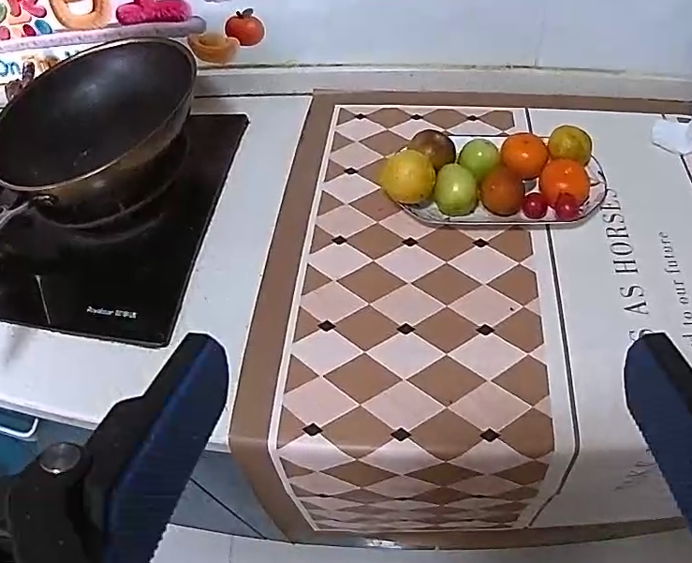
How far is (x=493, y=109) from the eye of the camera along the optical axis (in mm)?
813

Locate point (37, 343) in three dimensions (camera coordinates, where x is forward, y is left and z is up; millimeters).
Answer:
(632, 378, -90)

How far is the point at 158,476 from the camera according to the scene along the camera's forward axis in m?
0.092

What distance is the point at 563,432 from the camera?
1.684 ft

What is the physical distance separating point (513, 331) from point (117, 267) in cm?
47.8

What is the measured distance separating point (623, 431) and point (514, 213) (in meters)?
0.295

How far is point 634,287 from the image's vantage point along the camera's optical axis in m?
0.599

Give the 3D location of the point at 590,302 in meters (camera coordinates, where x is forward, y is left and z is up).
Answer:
(0.598, -0.269, -0.029)

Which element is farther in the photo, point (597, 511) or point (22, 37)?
point (22, 37)

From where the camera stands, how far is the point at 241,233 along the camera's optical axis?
2.327 ft

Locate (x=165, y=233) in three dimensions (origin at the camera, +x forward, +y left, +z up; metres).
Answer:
(0.713, 0.233, 0.055)

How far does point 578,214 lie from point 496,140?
18.0 cm

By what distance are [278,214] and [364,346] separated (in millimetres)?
220

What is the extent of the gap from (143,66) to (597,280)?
66.4cm

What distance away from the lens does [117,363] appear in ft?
2.004

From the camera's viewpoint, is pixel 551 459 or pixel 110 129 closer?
pixel 551 459

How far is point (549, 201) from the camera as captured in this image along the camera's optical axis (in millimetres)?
652

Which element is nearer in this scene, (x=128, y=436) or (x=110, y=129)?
(x=128, y=436)

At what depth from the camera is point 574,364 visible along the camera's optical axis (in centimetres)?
55.5

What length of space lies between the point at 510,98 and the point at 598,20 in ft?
0.612

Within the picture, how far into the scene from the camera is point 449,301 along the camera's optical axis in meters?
0.622

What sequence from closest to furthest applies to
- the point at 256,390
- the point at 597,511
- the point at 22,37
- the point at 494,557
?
1. the point at 256,390
2. the point at 597,511
3. the point at 22,37
4. the point at 494,557

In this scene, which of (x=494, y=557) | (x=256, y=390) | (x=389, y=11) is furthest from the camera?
(x=494, y=557)
